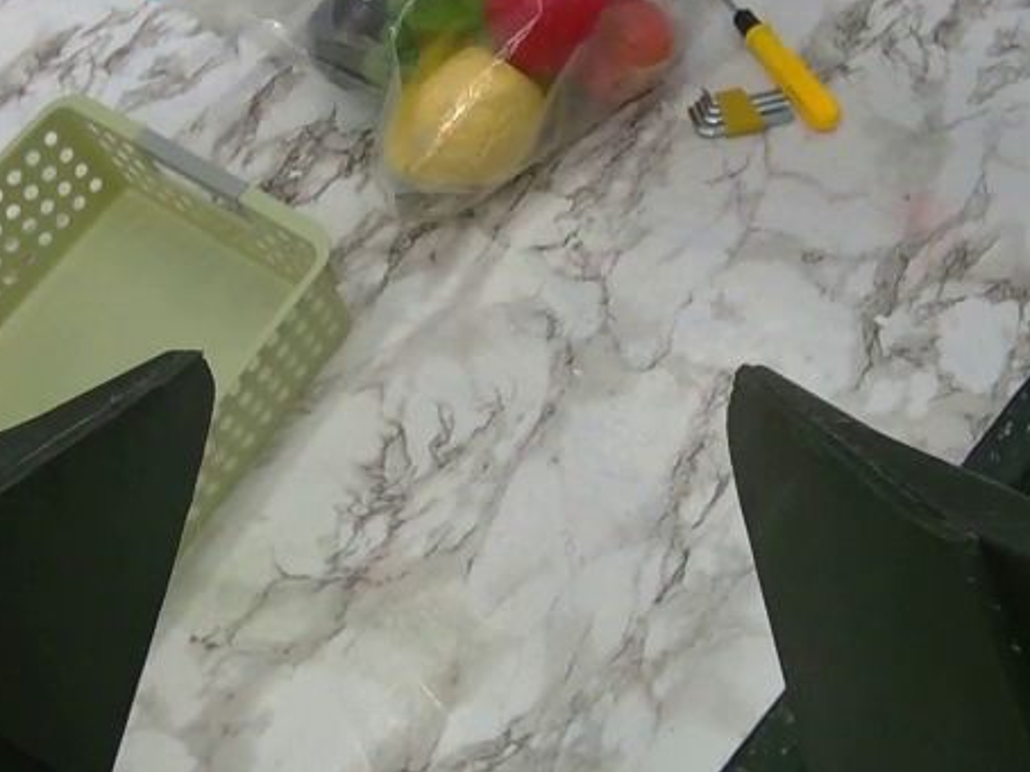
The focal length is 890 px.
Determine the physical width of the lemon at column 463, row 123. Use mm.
75 millimetres
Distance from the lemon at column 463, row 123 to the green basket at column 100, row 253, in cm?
25.2 centimetres
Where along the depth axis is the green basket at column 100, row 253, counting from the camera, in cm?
55.3 centimetres
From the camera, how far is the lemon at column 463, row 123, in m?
0.473 metres
